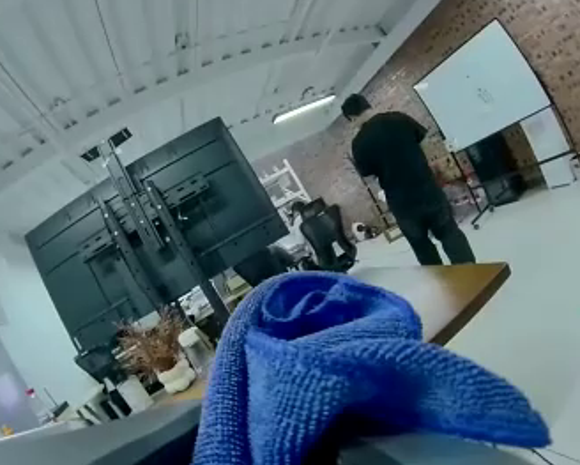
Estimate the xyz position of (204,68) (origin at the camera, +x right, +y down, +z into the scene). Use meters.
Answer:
(-0.833, -1.730, 2.509)

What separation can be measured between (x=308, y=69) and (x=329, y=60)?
0.323 m

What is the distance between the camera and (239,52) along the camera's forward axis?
260.4 cm

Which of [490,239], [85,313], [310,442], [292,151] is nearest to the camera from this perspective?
[310,442]

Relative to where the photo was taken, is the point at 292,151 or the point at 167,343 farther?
the point at 292,151

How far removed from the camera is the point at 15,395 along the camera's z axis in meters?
0.929

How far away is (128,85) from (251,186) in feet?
6.283

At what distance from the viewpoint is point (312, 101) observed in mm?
4053

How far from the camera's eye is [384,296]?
0.109 metres

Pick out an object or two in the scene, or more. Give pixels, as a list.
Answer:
- bunched blue cloth (317,370)

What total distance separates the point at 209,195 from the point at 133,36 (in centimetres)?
165.7

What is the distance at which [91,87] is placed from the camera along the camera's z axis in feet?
5.873

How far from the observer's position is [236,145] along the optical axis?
50.13 inches

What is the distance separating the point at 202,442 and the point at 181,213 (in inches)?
43.78

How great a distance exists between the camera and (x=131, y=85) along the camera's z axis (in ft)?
6.918

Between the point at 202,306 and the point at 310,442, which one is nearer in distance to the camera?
the point at 310,442

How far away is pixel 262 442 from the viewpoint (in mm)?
64

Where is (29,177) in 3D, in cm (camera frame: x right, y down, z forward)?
(-261.7, -66.4, 199.2)
